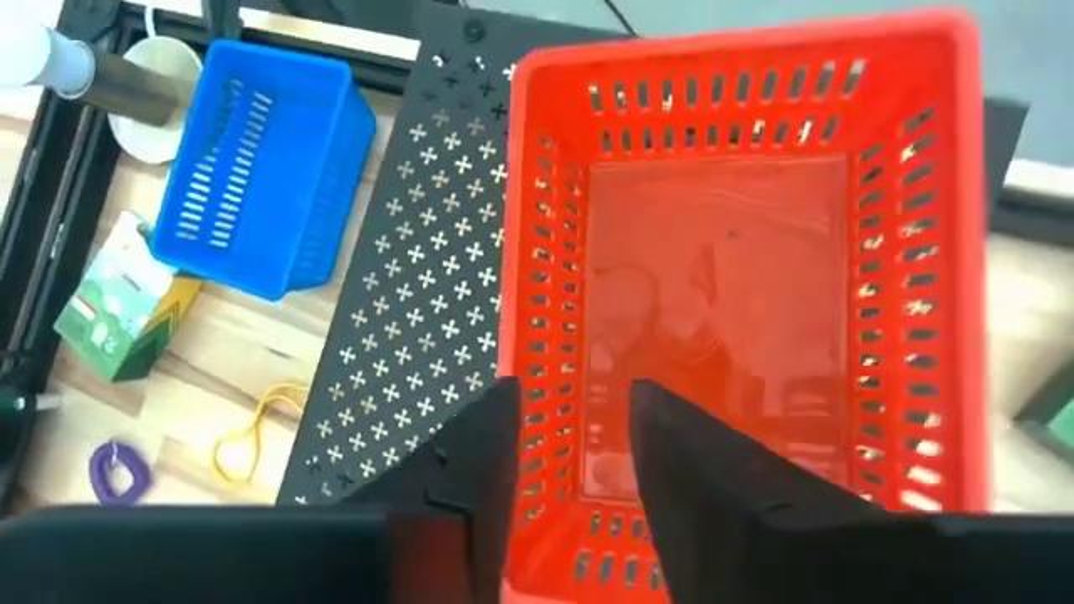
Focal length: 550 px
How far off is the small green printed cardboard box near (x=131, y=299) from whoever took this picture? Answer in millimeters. The distance from the camera to the small green printed cardboard box near (x=131, y=299) is 398 mm.
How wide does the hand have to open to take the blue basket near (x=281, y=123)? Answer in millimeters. The blue basket near (x=281, y=123) is approximately 117 mm in width.
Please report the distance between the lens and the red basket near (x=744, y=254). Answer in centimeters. Seen from the camera, the red basket near (x=744, y=254) lies at a depth of 17.4 cm.
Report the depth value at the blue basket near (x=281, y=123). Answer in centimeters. The depth of the blue basket near (x=281, y=123) is 40.2 cm.
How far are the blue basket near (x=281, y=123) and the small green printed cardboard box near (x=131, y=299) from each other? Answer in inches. The Euclidean distance from the blue basket near (x=281, y=123) to the small green printed cardboard box near (x=131, y=299) measures 6.7 in.
